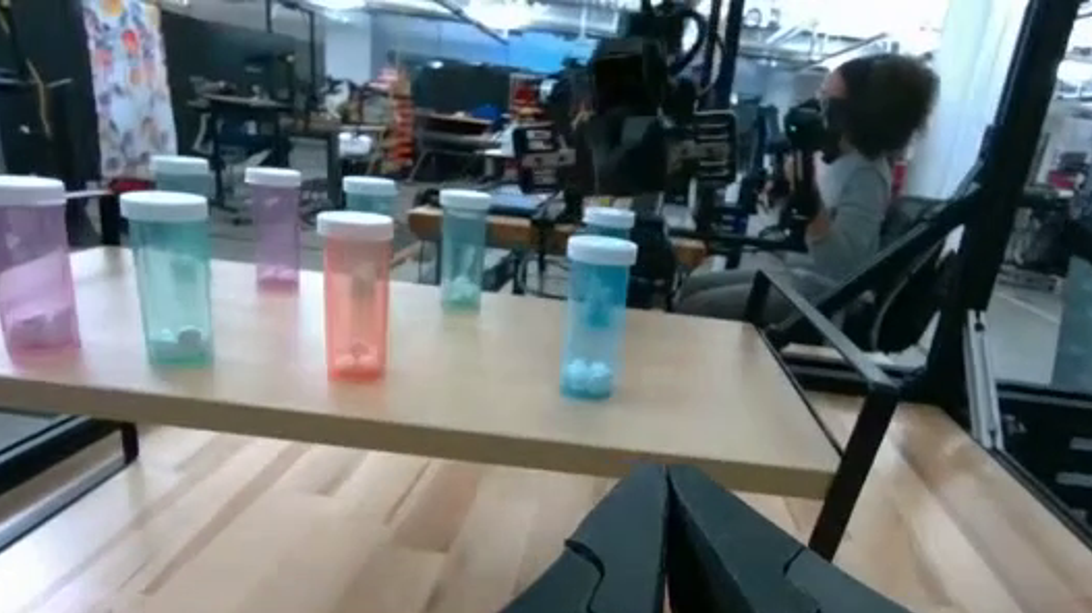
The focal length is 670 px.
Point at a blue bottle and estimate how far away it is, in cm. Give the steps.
Position in the image: (601, 257)
Endpoints: (593, 399), (603, 236)
Size in the image = sqrt((603 - 593)^2 + (399 - 236)^2) = 163 px
True size ≈ 6.5 cm
Distance = focal length * true size / size in the image = 670 * 6.5 / 163 = 26.7 cm
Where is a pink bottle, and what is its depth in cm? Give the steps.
Position in the image: (17, 199)
Endpoints: (13, 176), (31, 351)
Size in the image = sqrt((31 - 13)^2 + (351 - 176)^2) = 176 px
True size ≈ 6.4 cm
Distance = focal length * true size / size in the image = 670 * 6.4 / 176 = 24.4 cm
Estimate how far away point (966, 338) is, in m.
0.706
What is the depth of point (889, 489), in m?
0.537
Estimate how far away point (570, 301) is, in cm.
26.5
